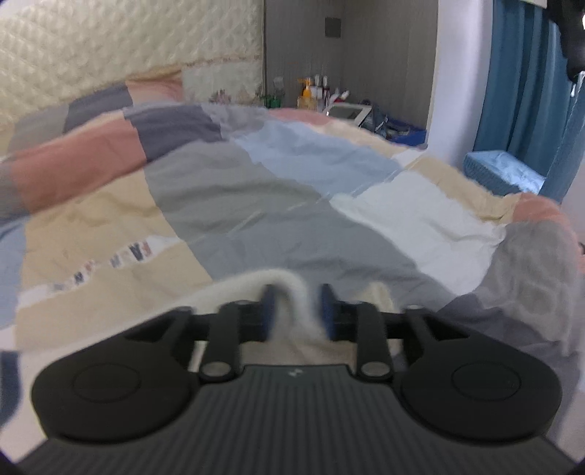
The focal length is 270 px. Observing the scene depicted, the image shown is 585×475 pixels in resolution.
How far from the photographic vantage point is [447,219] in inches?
11.98

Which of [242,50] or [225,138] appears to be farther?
[242,50]

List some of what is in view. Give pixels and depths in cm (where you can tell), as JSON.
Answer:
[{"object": "patchwork quilt", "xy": [255, 204], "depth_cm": 32.2}, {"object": "cluttered bedside stand", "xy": [329, 98], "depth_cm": 104.1}, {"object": "sleeve", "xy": [292, 296]}, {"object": "quilted cream headboard", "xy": [109, 48], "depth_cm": 49.5}]

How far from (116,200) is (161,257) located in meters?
0.168

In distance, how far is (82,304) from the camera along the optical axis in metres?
0.194

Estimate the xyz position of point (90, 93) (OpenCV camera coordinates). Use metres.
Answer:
(-0.596, -0.379, 0.521)

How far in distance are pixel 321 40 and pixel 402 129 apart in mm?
524

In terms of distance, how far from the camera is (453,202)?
33.4 cm

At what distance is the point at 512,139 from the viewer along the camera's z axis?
1131 mm

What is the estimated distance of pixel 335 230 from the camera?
28.4 cm

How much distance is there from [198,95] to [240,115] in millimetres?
310

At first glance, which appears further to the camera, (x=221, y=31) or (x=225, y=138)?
(x=221, y=31)

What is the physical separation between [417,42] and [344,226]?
91.9 centimetres

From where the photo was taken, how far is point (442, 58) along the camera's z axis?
33.96 inches

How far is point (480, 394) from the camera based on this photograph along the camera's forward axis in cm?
4.0

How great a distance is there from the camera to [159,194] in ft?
1.131

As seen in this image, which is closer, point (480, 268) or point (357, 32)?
point (480, 268)

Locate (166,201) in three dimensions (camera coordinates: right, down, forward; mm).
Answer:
(-181, -35, 333)
